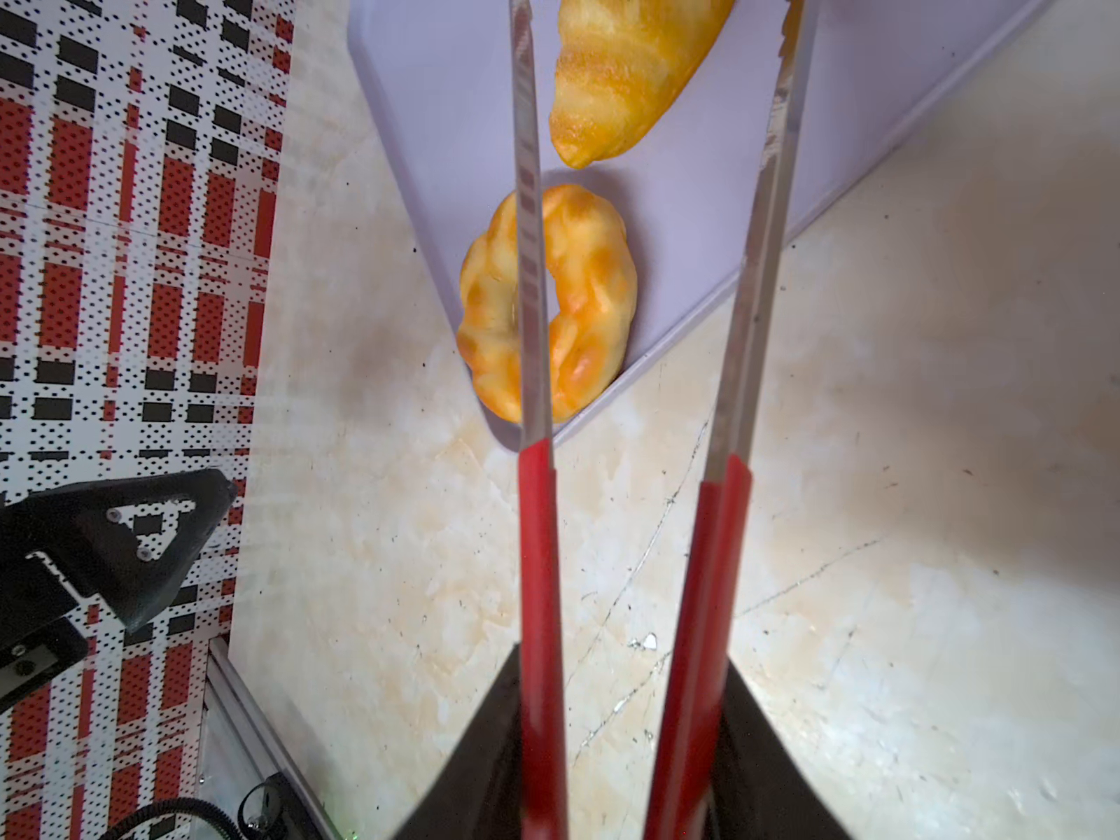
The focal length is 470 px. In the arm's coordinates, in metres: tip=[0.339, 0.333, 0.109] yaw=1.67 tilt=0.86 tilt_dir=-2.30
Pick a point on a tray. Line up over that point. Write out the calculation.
Tray: at (894, 50)
Spot straight below the gripper: (772, 589)
Error right in the picture ~ 0.050 m
Error up in the picture ~ 0.164 m
Picture right, in the arm's axes = (cos(yaw), sin(yaw)) = (cos(1.67), sin(1.67)) = (-0.099, 0.995)
Picture up, in the arm's axes = (-sin(yaw), cos(yaw)) = (-0.995, -0.099)
Move = error right * picture right + error up * picture up = 0.050 * (-0.099, 0.995) + 0.164 * (-0.995, -0.099) = (-0.168, 0.034) m
New position = tip + move = (0.339, 0.333) + (-0.168, 0.034) = (0.171, 0.367) m
Length of the move = sqrt((-0.168)**2 + 0.034**2) = 0.171 m
Already lined up (within 0.02 m)? 0.171 >= 0.02, so no
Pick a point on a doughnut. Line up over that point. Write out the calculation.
Doughnut: at (591, 267)
Spot straight below the gripper: (772, 589)
Error right in the picture ~ -0.055 m
Error up in the picture ~ 0.115 m
Picture right, in the arm's axes = (cos(yaw), sin(yaw)) = (cos(1.67), sin(1.67)) = (-0.099, 0.995)
Picture up, in the arm's axes = (-sin(yaw), cos(yaw)) = (-0.995, -0.099)
Move = error right * picture right + error up * picture up = -0.055 * (-0.099, 0.995) + 0.115 * (-0.995, -0.099) = (-0.109, -0.066) m
New position = tip + move = (0.339, 0.333) + (-0.109, -0.066) = (0.230, 0.267) m
Length of the move = sqrt((-0.109)**2 + (-0.066)**2) = 0.127 m
Already lined up (within 0.02 m)? 0.127 >= 0.02, so no
